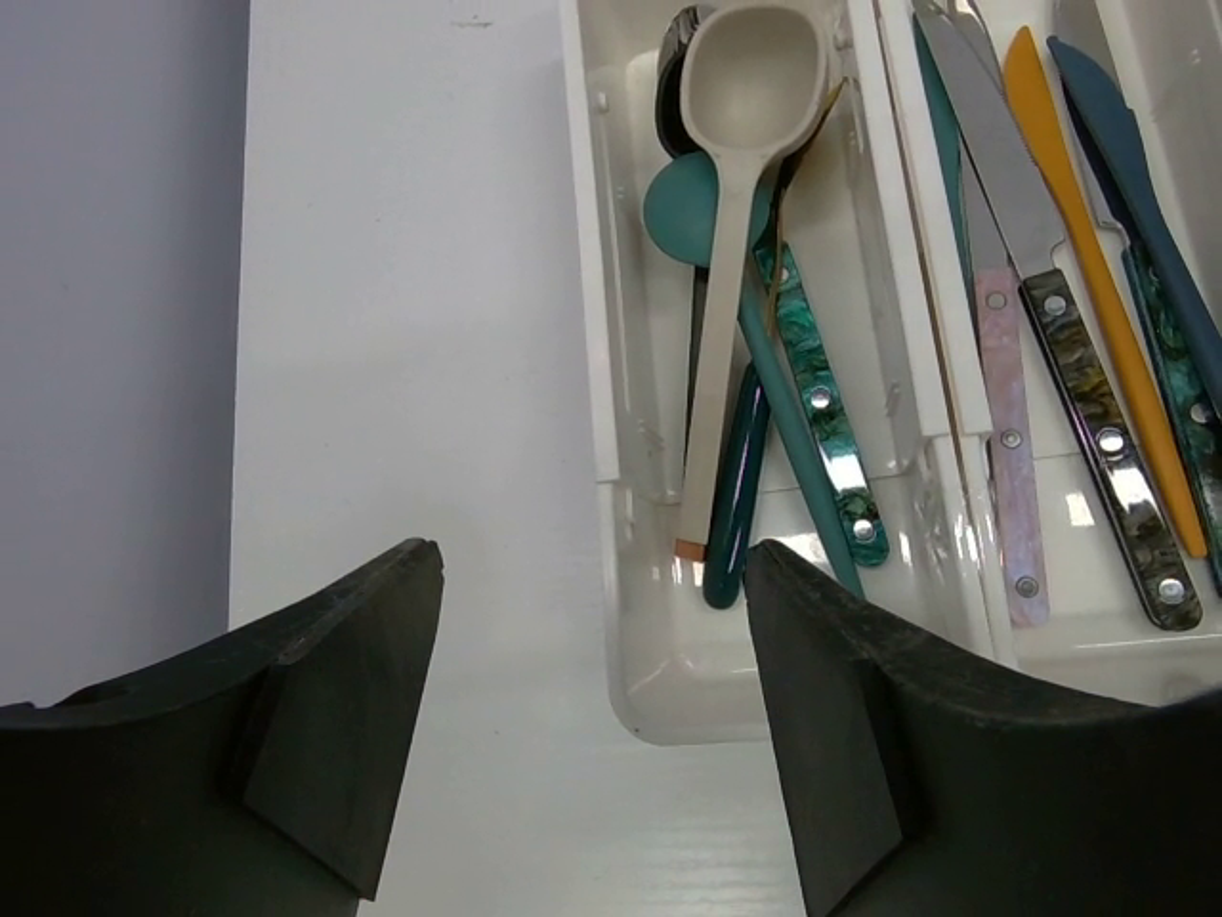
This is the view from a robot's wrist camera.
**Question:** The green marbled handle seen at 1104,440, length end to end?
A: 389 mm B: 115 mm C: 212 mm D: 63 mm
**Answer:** B

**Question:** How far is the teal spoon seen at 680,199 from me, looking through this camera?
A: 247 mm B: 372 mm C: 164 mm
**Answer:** A

